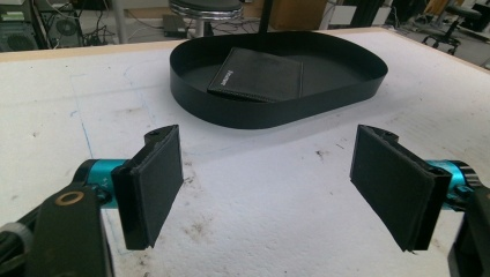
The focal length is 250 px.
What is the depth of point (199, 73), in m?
0.30
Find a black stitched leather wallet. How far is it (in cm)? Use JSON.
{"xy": [259, 76], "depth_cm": 28.8}
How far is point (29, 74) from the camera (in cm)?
25.3
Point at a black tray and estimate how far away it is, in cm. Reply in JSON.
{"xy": [346, 72], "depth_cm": 37.3}
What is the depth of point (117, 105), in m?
0.24
